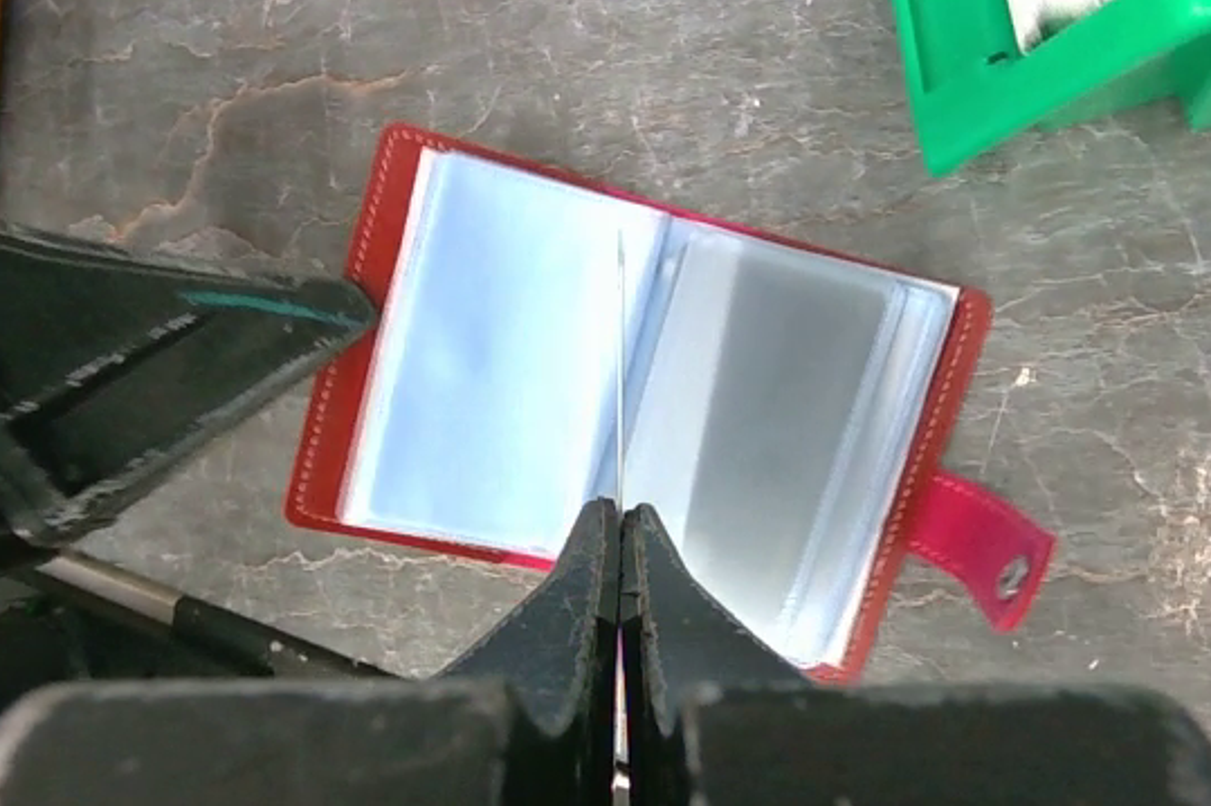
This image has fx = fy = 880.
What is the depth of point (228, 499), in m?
0.304
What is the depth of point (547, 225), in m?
0.213
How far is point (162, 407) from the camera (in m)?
0.194
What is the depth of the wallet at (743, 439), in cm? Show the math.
Actual size ~ 16.1 cm
Opposite edges: (375, 332), (1033, 523)
Size in the image = sqrt((1033 - 375)**2 + (523 - 332)**2) = 685 px
Depth = focal length * actual size / size in the image = 880 * 16.1 / 685 = 20.7 cm
